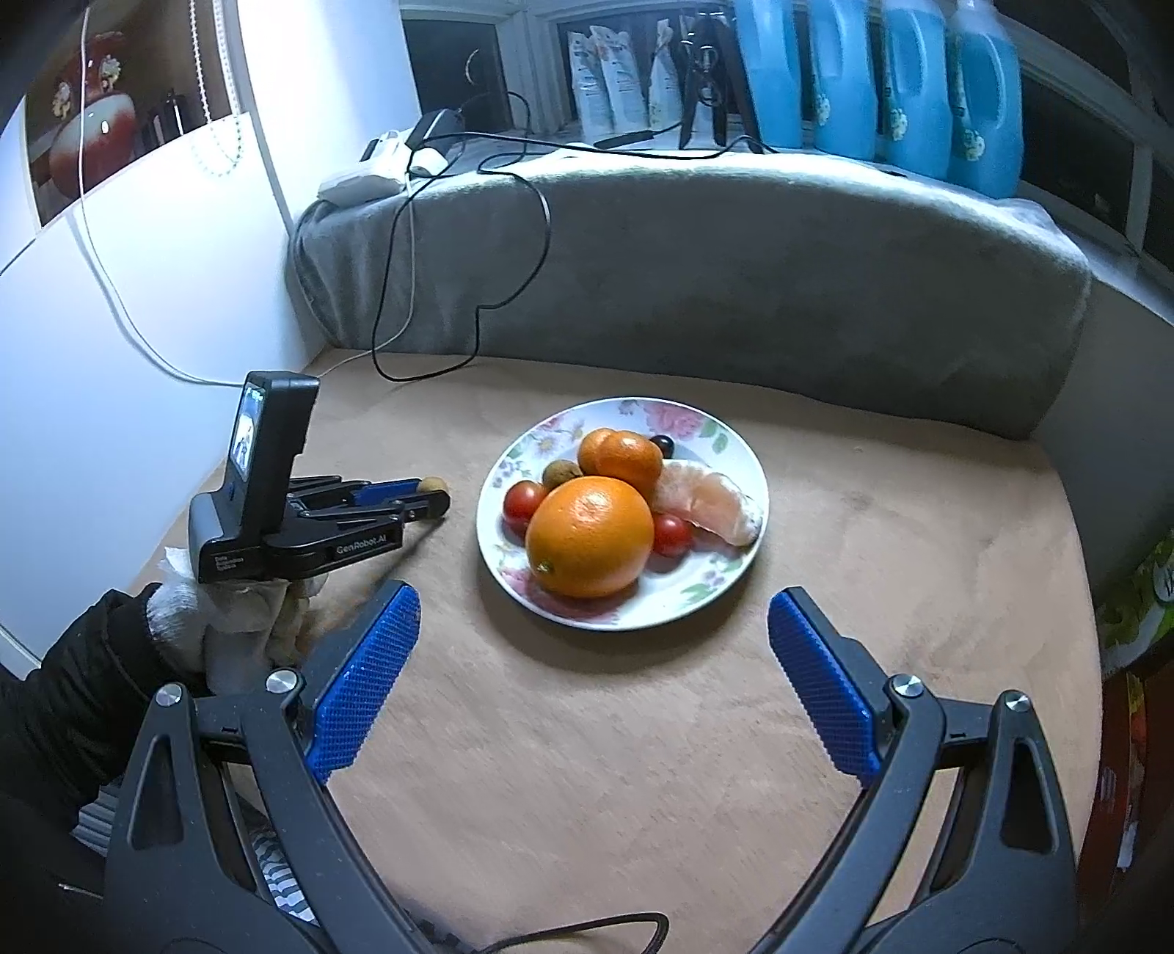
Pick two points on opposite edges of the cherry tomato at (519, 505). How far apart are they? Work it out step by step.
Actual size ≈ 3.1 cm
Opposite edges: (509, 526), (533, 481)
Size in pixels = √((533 - 509)² + (526 - 481)²) = 51 px
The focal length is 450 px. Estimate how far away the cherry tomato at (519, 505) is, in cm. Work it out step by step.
Distance from the camera = focal length · actual size / size in pixels = 450 · 3.1 / 51 = 27.4 cm
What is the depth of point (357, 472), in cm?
36.6
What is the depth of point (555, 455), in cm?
32.1
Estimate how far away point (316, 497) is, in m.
0.26
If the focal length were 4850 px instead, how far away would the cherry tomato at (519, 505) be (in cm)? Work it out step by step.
Distance from the camera = focal length · actual size / size in pixels = 4850 · 3.1 / 51 = 294.8 cm
